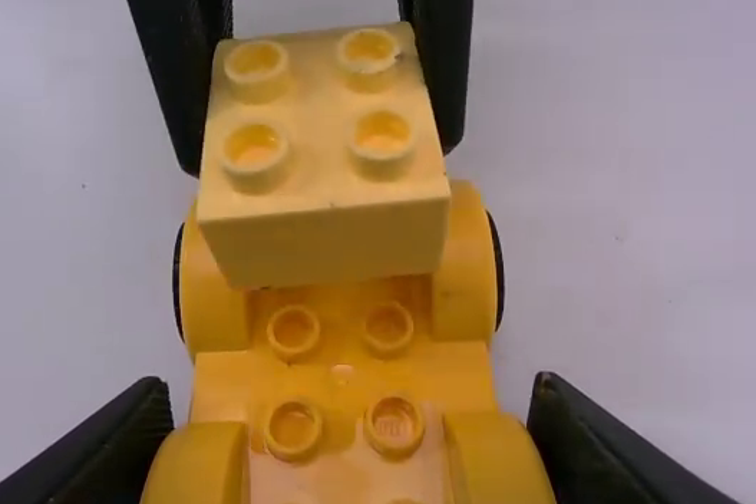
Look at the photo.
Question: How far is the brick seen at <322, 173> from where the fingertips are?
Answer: The Euclidean distance from the gripper fingertips to the brick seen at <322, 173> is 1.7 inches.

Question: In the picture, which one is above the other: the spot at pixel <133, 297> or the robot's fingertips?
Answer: The spot at pixel <133, 297> appears above the robot's fingertips in the picture.

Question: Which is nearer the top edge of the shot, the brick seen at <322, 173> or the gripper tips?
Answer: The brick seen at <322, 173> is nearer the top of the shot than the gripper tips.

